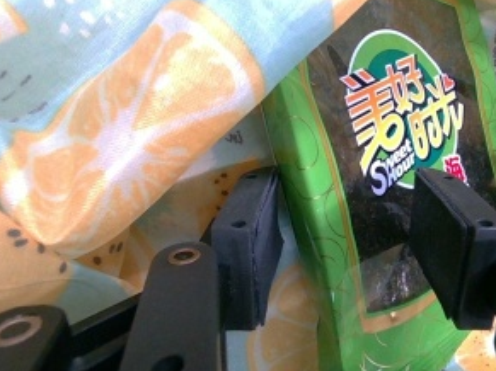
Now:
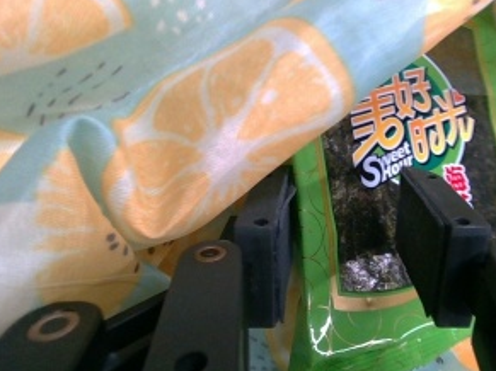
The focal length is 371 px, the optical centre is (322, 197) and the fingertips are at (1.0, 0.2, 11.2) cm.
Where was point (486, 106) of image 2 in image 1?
[474, 88]
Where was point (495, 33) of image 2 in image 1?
[474, 10]
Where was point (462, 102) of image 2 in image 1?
[452, 88]
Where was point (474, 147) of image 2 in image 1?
[466, 134]
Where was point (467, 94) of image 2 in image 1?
[456, 78]
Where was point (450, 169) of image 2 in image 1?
[449, 160]
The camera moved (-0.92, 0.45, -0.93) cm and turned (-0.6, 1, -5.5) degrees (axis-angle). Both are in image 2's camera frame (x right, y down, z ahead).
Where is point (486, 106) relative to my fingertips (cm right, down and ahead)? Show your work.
In image 1: (474, 88)
Lens distortion: small
With the camera's turn undone = (474, 88) rotated by (0.6, -1, 5.5) degrees = (477, 99)
Disparity in x = 477 - 486 = -9 px, too small to triangulate
Estimated depth ~ 14.8 cm
Right of the camera = (x - centre x) * depth / focal length = (486 - 322) * 14.8 / 371 = 6.5 cm
Down from the camera = (y - centre y) * depth / focal length = (106 - 197) * 14.8 / 371 = -3.6 cm
From the fingertips = (right, down, depth) - fingertips = (6.5, -3.6, 14.8) - (1.0, 0.2, 11.2) = (5.5, -3.8, 3.6) cm
Between the fingers? no
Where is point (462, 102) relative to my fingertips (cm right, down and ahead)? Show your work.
In image 1: (452, 88)
Lens distortion: small
With the camera's turn undone = (452, 88) rotated by (0.6, -1, 5.5) degrees = (455, 97)
Disparity in x = 455 - 462 = -7 px, too small to triangulate
Estimated depth ~ 14.2 cm
Right of the camera = (x - centre x) * depth / focal length = (462 - 322) * 14.2 / 371 = 5.4 cm
Down from the camera = (y - centre y) * depth / focal length = (102 - 197) * 14.2 / 371 = -3.6 cm
From the fingertips = (right, down, depth) - fingertips = (5.4, -3.6, 14.2) - (1.0, 0.2, 11.2) = (4.4, -3.8, 3.0) cm
Between the fingers? no
